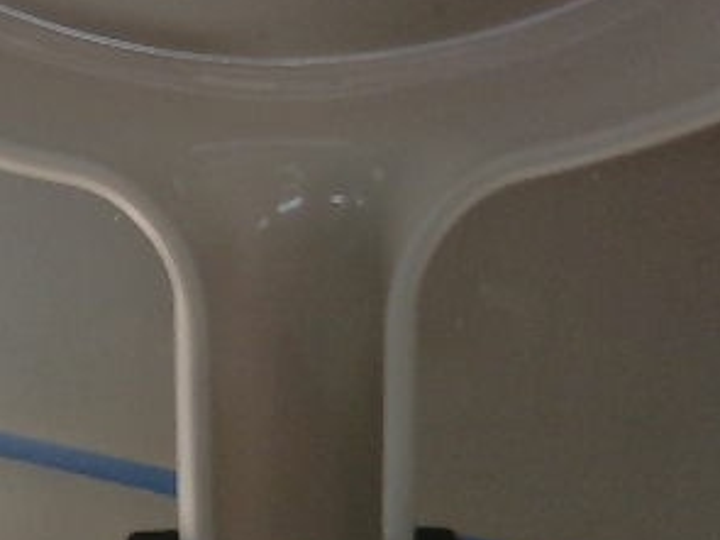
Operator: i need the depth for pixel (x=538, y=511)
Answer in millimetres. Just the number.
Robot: 400
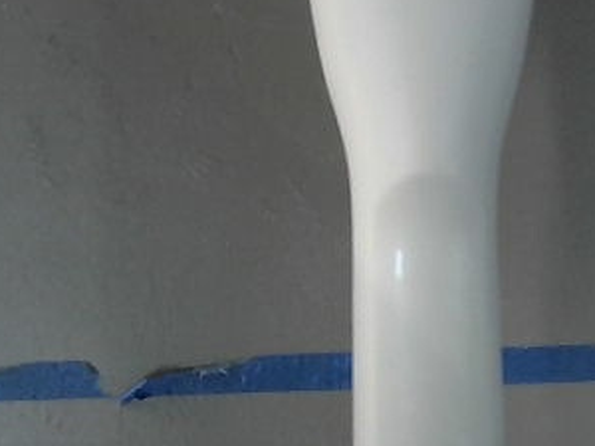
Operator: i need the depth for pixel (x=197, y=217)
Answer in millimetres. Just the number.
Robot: 224
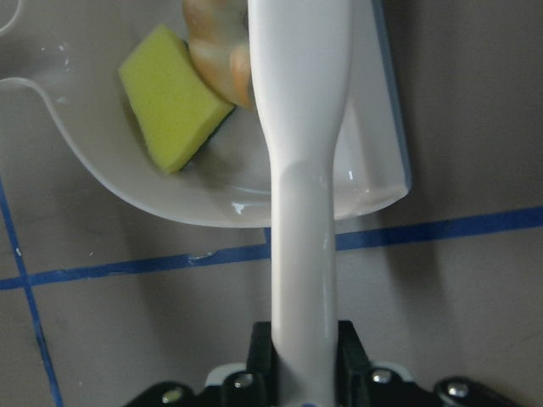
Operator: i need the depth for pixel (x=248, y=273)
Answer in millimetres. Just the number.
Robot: 254
